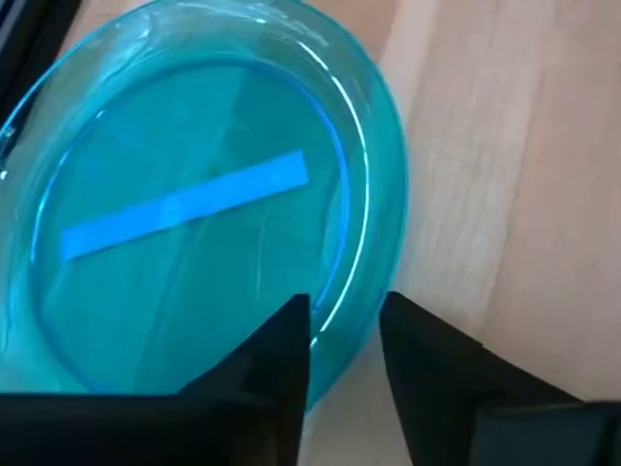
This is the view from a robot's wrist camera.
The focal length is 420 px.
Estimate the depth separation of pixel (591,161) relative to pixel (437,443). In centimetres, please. 3.1
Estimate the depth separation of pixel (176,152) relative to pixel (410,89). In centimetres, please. 2.4
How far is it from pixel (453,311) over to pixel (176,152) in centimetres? 10.4
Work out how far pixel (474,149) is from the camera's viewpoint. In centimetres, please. 11.2
